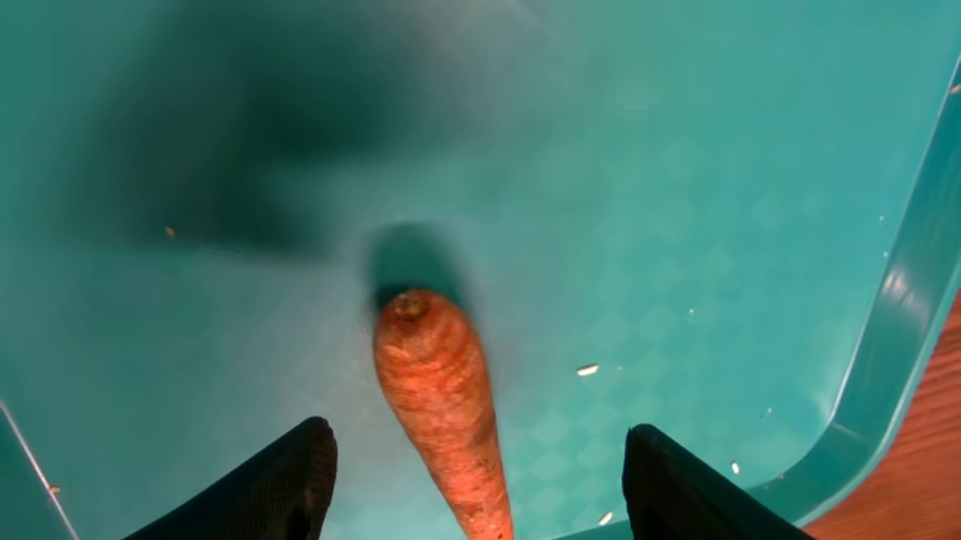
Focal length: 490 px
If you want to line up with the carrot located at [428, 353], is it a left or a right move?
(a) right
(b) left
b
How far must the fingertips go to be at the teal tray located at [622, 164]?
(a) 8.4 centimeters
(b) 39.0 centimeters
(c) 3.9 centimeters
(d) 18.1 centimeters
a
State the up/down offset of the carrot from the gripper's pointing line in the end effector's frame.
0.6 centimeters up.
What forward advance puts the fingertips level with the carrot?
2.1 centimeters.
